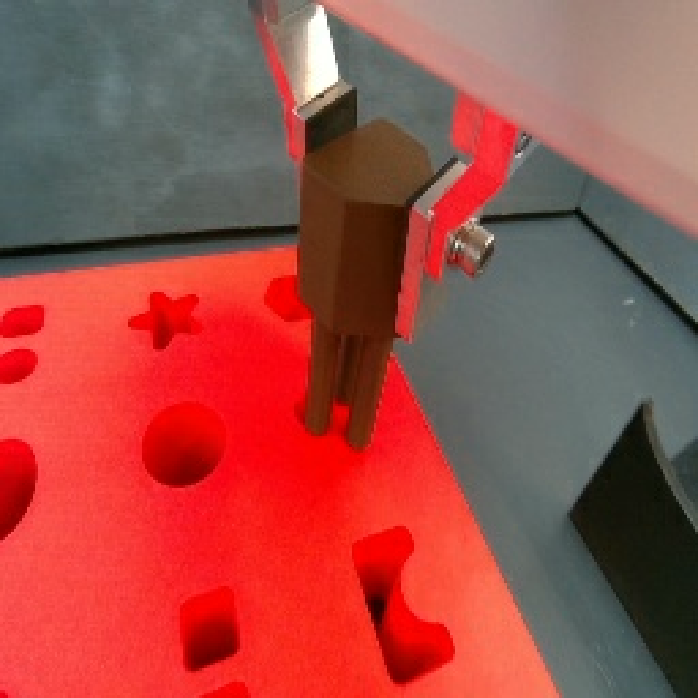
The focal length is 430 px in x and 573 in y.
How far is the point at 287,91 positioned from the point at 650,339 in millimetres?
379

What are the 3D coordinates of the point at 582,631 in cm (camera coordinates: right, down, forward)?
(12.1, 10.5, 21.2)

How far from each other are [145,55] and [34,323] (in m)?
0.201

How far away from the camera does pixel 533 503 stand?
25.3 cm

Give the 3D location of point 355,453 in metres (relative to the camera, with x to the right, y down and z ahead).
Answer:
(0.007, 0.034, 0.193)

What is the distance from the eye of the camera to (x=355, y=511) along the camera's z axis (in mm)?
176

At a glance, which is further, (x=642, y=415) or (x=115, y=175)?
(x=115, y=175)

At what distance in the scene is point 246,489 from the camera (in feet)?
0.574

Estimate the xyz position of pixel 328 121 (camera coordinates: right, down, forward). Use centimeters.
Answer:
(-0.4, -5.2, 12.8)

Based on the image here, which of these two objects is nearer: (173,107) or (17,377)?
(17,377)

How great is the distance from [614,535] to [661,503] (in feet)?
0.104

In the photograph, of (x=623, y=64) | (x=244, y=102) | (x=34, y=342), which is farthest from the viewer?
(x=244, y=102)

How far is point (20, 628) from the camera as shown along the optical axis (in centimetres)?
13.5

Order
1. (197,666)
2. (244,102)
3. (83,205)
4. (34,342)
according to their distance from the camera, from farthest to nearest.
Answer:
(244,102) > (83,205) > (34,342) > (197,666)

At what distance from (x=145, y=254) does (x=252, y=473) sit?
0.719ft

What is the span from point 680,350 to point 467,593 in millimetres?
327

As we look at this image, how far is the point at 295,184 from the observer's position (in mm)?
379

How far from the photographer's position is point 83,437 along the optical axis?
0.583 feet

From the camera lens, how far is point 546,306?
0.375m

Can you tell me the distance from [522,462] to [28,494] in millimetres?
267

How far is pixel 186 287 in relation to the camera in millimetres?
242

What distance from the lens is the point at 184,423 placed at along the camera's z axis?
0.201 meters

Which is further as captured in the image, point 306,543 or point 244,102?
point 244,102
